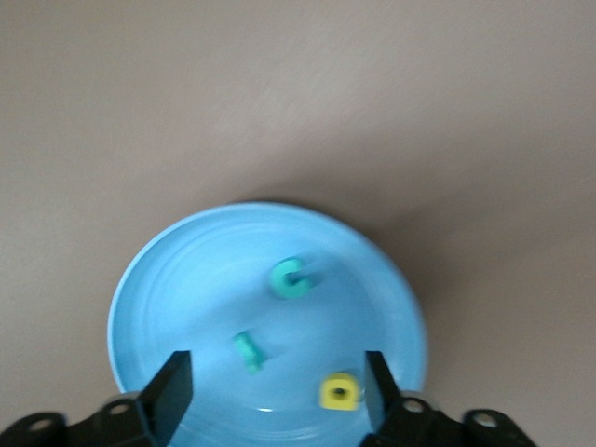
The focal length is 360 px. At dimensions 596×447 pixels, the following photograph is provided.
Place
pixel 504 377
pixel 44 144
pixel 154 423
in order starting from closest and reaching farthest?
pixel 154 423 → pixel 44 144 → pixel 504 377

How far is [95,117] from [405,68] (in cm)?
18.9

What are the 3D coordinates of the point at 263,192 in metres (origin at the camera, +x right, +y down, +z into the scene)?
(-0.024, -0.022, 0.227)

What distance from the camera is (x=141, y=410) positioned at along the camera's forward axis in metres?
0.110

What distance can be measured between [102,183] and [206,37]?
112mm

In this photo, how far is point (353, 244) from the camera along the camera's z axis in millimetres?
210

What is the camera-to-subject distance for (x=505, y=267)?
0.232 meters

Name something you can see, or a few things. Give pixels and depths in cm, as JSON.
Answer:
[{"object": "round medium-blue plate", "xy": [169, 280], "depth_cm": 23.5}]

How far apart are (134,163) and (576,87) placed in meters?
0.267

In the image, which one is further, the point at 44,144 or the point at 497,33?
the point at 44,144

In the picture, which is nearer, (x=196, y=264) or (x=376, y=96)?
(x=376, y=96)

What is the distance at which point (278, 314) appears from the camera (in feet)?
0.791

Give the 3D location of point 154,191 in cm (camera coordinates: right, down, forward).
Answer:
(-9.4, -2.3, 23.0)

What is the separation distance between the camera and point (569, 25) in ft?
0.649

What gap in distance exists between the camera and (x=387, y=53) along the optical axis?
0.673 feet

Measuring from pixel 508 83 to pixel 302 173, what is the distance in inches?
5.12

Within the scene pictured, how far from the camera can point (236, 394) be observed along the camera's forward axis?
0.256 m

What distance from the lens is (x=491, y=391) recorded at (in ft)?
0.828
